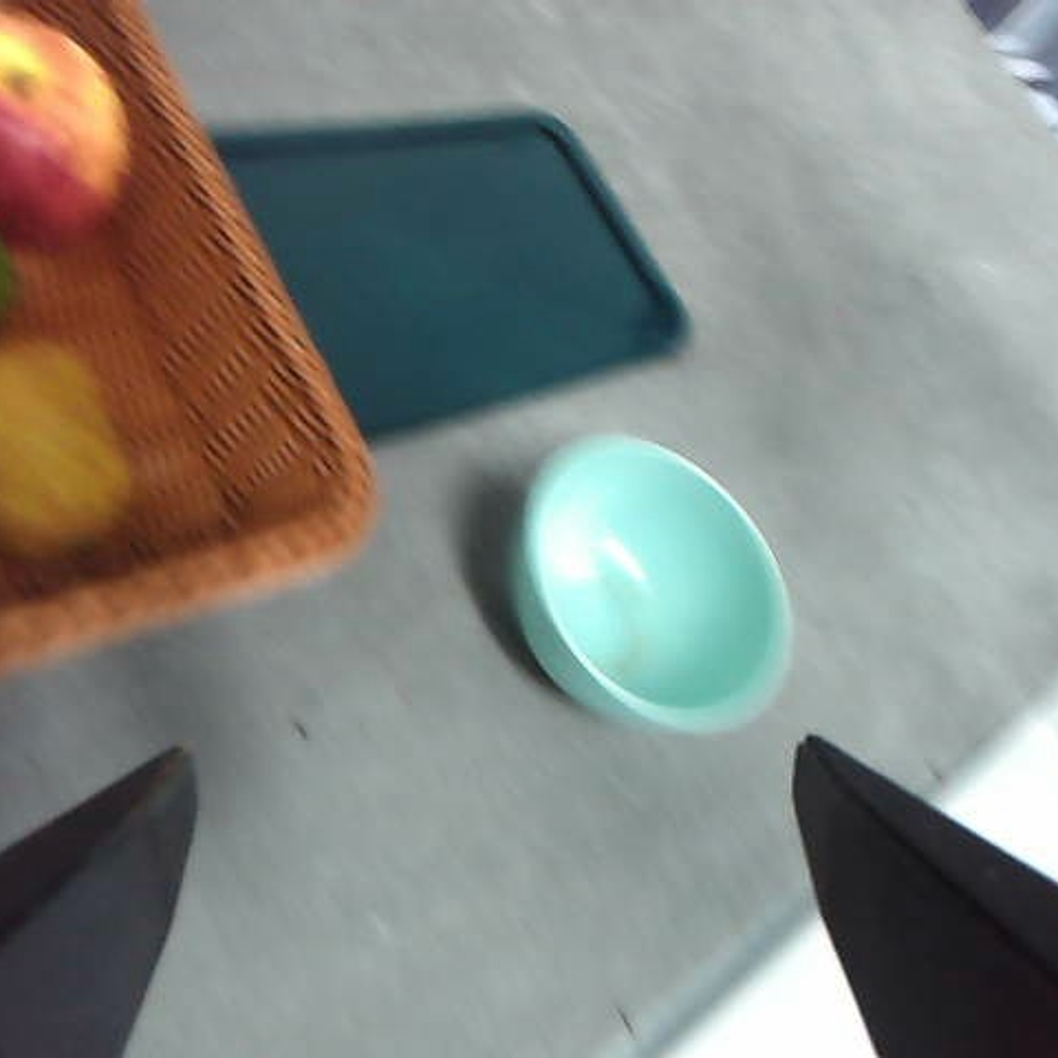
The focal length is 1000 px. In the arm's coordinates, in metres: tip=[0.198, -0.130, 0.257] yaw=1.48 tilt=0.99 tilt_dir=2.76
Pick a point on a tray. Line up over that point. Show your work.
Tray: at (466, 265)
Spot straight below the gripper: (193, 1018)
Gap right in the picture: about 0.075 m
Gap up in the picture: about 0.343 m
Picture right, in the arm's axes = (cos(yaw), sin(yaw)) = (cos(1.48), sin(1.48)) = (0.091, 0.996)
Picture up, in the arm's axes = (-sin(yaw), cos(yaw)) = (-0.996, 0.091)
Move = gap right * picture right + gap up * picture up = 0.075 * (0.091, 0.996) + 0.343 * (-0.996, 0.091) = (-0.335, 0.106) m
Goal = tip + move = (0.198, -0.130) + (-0.335, 0.106) = (-0.137, -0.024) m
Length of the move = sqrt((-0.335)^2 + 0.106^2) = 0.351 m
Lined up to begin with (within 0.02 m)? 0.351 >= 0.02, so no
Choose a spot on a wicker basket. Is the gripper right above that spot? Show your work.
Wicker basket: at (245, 446)
Spot straight below the gripper: (193, 1018)
Gap right in the picture: about -0.018 m, after correcting for the viewing angle (in raw pixels, the point is right of the landing spot)
Gap up in the picture: about 0.186 m
Picture right, in the arm's axes = (cos(yaw), sin(yaw)) = (cos(1.48), sin(1.48)) = (0.091, 0.996)
Picture up, in the arm's axes = (-sin(yaw), cos(yaw)) = (-0.996, 0.091)
Move = gap right * picture right + gap up * picture up = -0.018 * (0.091, 0.996) + 0.186 * (-0.996, 0.091) = (-0.187, -0.001) m
Goal = tip + move = (0.198, -0.130) + (-0.187, -0.001) = (0.011, -0.131) m
Length of the move = sqrt((-0.187)^2 + (-0.001)^2) = 0.187 m
Lined up (within 0.02 m)? 0.187 >= 0.02, so no
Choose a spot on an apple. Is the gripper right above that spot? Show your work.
Apple: at (14, 111)
Spot straight below the gripper: (193, 1018)
Gap right in the picture: about -0.113 m
Gap up in the picture: about 0.254 m
Picture right, in the arm's axes = (cos(yaw), sin(yaw)) = (cos(1.48), sin(1.48)) = (0.091, 0.996)
Picture up, in the arm's axes = (-sin(yaw), cos(yaw)) = (-0.996, 0.091)
Move = gap right * picture right + gap up * picture up = -0.113 * (0.091, 0.996) + 0.254 * (-0.996, 0.091) = (-0.263, -0.089) m
Goal = tip + move = (0.198, -0.130) + (-0.263, -0.089) = (-0.065, -0.219) m
Length of the move = sqrt((-0.263)^2 + (-0.089)^2) = 0.278 m
Lined up (within 0.02 m)? 0.278 >= 0.02, so no
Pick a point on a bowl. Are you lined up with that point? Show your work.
Bowl: at (646, 578)
Spot straight below the gripper: (193, 1018)
Gap right in the picture: about 0.176 m
Gap up in the picture: about 0.194 m
Picture right, in the arm's axes = (cos(yaw), sin(yaw)) = (cos(1.48), sin(1.48)) = (0.091, 0.996)
Picture up, in the arm's axes = (-sin(yaw), cos(yaw)) = (-0.996, 0.091)
Move = gap right * picture right + gap up * picture up = 0.176 * (0.091, 0.996) + 0.194 * (-0.996, 0.091) = (-0.177, 0.193) m
Goal = tip + move = (0.198, -0.130) + (-0.177, 0.193) = (0.021, 0.063) m
Length of the move = sqrt((-0.177)^2 + 0.193^2) = 0.262 m
Lined up (within 0.02 m)? 0.262 >= 0.02, so no
